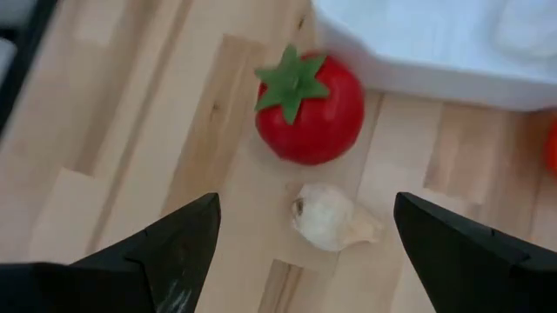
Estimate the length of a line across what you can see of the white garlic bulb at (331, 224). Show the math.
Real span ≈ 3.5 cm
Edges: (316, 246), (350, 200)
Apparent span = √((350 - 316)² + (246 - 200)²) = 57 px
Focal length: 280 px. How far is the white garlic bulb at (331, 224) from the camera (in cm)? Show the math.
Distance from the camera = focal length × real span / apparent span = 280 × 3.5 / 57 = 17.2 cm
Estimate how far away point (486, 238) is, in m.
0.07
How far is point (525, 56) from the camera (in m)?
0.20
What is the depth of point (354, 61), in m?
0.17
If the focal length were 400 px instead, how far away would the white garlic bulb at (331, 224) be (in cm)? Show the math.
Distance from the camera = focal length × real span / apparent span = 400 × 3.5 / 57 = 24.6 cm
